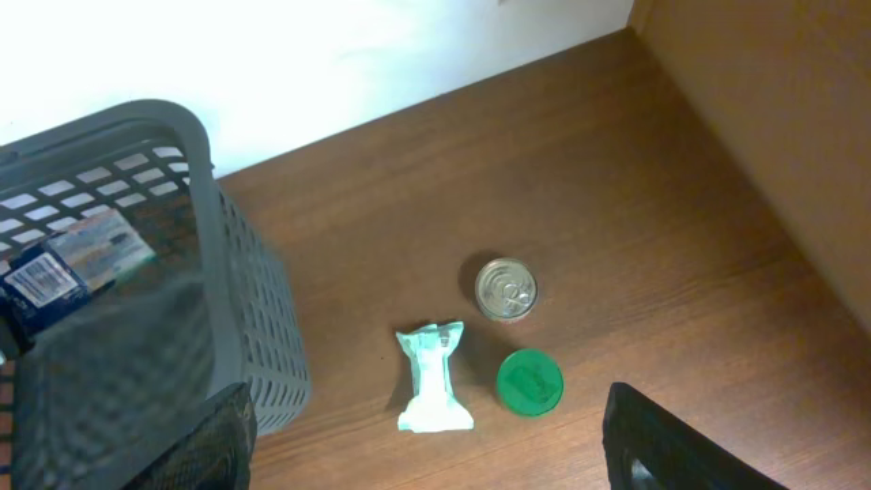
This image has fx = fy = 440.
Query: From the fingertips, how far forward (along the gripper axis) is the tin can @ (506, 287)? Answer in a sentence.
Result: The forward distance from the fingertips along the gripper's axis to the tin can @ (506, 287) is 39.0 cm.
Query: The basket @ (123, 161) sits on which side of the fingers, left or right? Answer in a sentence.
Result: To line up with the basket @ (123, 161), the gripper must shift left.
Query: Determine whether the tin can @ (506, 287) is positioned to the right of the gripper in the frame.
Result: yep
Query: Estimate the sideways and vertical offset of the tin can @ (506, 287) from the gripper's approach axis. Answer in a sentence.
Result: To center the tin can @ (506, 287) on the tool axis, the gripper moves 8.8 cm right and 19.7 cm down.
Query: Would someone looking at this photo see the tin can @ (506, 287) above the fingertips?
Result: Yep.
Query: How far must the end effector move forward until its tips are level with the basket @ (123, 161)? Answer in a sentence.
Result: Along the tool axis, the basket @ (123, 161) sits beyond the tool tip by 32.5 cm.
